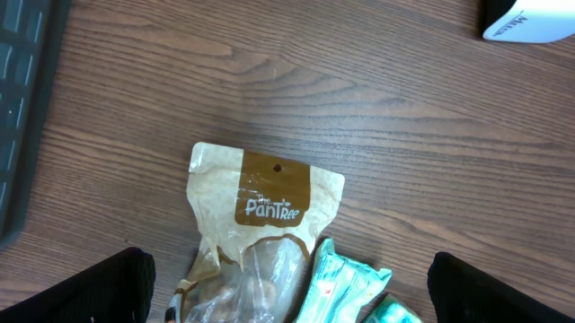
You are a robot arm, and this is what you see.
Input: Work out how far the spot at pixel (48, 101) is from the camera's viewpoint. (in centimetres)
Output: Around 28.3 centimetres
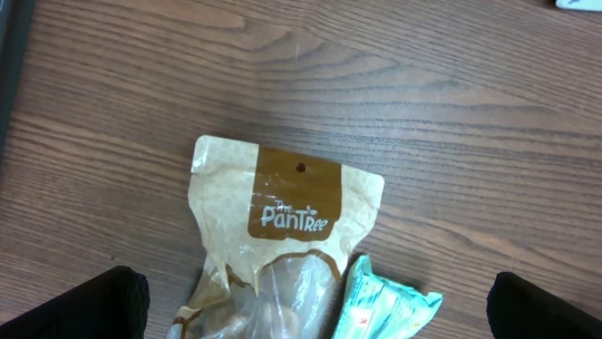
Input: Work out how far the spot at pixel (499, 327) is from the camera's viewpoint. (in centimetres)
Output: Around 9.0 centimetres
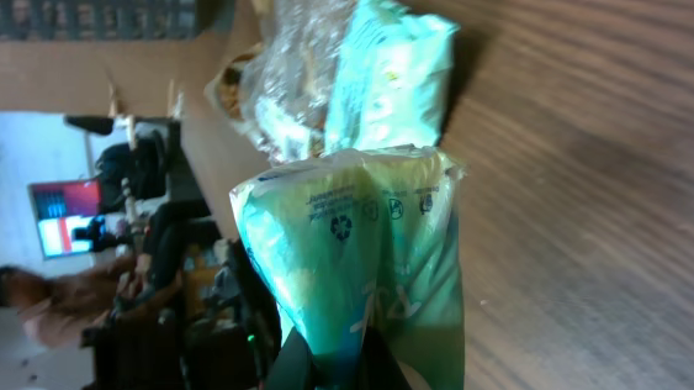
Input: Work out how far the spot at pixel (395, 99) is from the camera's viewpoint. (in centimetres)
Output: Around 17.8 centimetres
